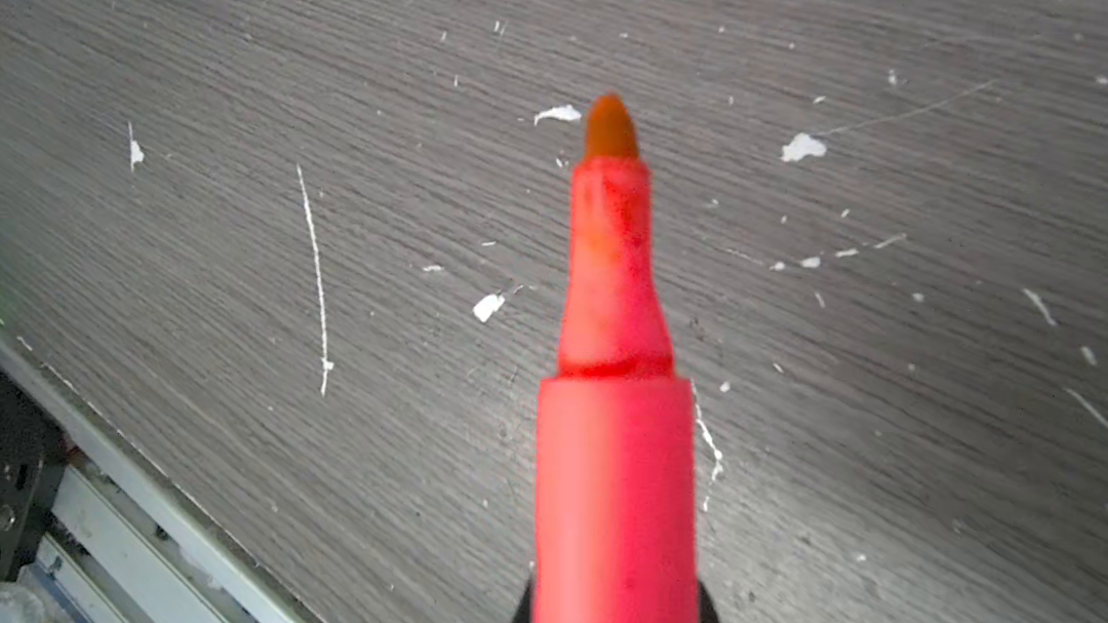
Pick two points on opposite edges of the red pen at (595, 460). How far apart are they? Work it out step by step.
True span ≈ 1.5 cm
Endpoints: (538, 460), (694, 460)
Span in the image = 694 - 538 = 156 px
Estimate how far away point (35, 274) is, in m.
0.317
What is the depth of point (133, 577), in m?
0.267
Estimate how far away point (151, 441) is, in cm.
27.5
